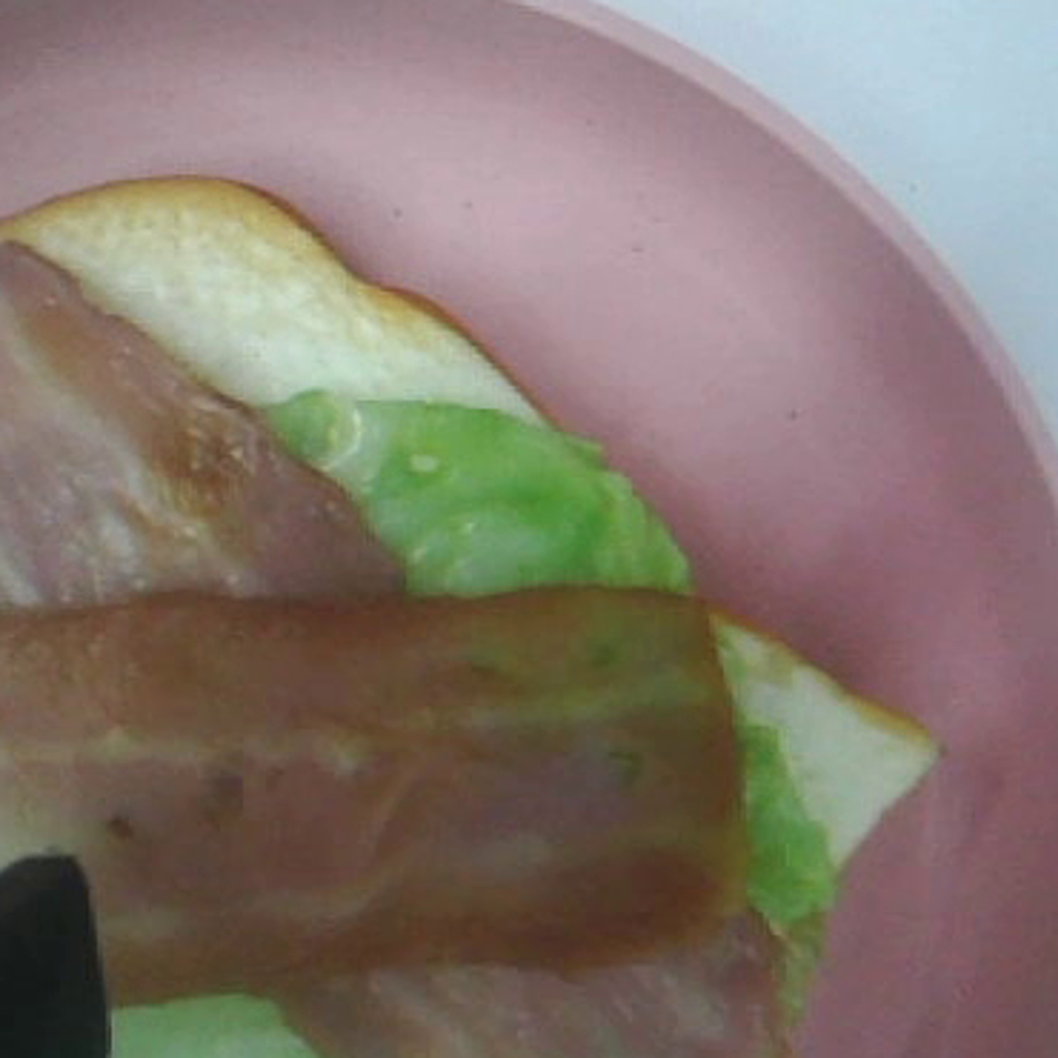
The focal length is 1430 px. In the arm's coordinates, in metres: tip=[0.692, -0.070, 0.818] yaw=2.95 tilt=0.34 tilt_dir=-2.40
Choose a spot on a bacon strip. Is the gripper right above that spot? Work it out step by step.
Bacon strip: at (295, 787)
Where the gripper would land: (515, 790)
Offset right in the image ≈ -0.025 m
Offset up in the image ≈ 0.002 m
Image right, in the arm's axes = (cos(yaw), sin(yaw)) = (cos(2.95), sin(2.95)) = (-0.982, 0.190)
Image up, in the arm's axes = (-sin(yaw), cos(yaw)) = (-0.190, -0.982)
Move = offset right × image right + offset up × image up = -0.025 × (-0.982, 0.190) + 0.002 × (-0.190, -0.982) = (0.024, -0.007) m
Goal = tip + move = (0.692, -0.070) + (0.024, -0.007) = (0.716, -0.077) m
Distance to move = √(0.024² + (-0.007)²) = 0.025 m
Lined up (within 0.02 m)? 0.025 ≥ 0.02, so no
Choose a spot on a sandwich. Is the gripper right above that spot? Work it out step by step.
Sandwich: at (135, 478)
Where the gripper would land: (515, 790)
Offset right in the image ≈ -0.042 m
Offset up in the image ≈ 0.036 m
Image right, in the arm's axes = (cos(yaw), sin(yaw)) = (cos(2.95), sin(2.95)) = (-0.982, 0.190)
Image up, in the arm's axes = (-sin(yaw), cos(yaw)) = (-0.190, -0.982)
Move = offset right × image right + offset up × image up = -0.042 × (-0.982, 0.190) + 0.036 × (-0.190, -0.982) = (0.034, -0.043) m
Goal = tip + move = (0.692, -0.070) + (0.034, -0.043) = (0.726, -0.113) m
Distance to move = √(0.034² + (-0.043)²) = 0.055 m
Lined up (within 0.02 m)? 0.055 ≥ 0.02, so no
